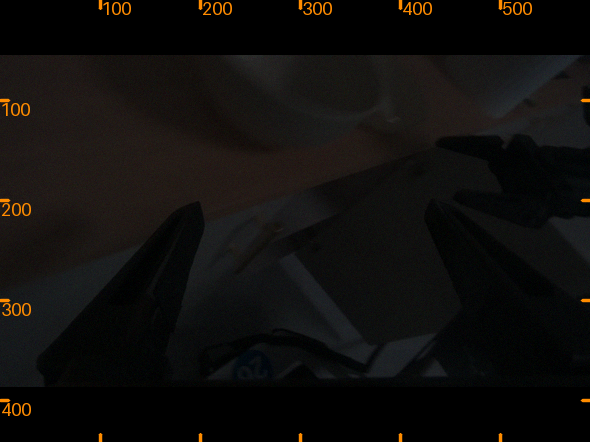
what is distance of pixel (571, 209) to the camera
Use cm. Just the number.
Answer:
26.0
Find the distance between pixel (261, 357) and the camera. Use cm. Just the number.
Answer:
66.5
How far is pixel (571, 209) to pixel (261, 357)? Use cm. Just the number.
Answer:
60.1
